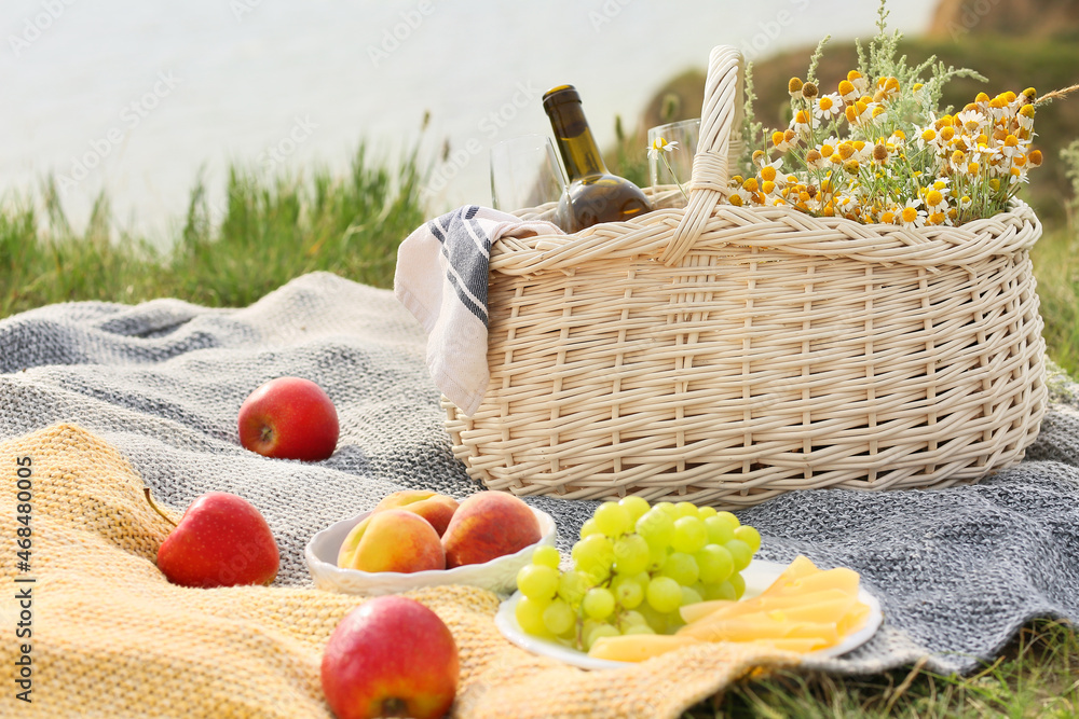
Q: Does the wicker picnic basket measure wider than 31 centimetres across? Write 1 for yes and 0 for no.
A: 1
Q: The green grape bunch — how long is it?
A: 14.9 centimetres
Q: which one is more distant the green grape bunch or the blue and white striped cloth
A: the blue and white striped cloth
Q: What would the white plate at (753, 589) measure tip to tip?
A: 22.4 centimetres
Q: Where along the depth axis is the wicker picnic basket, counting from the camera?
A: 103.3 centimetres
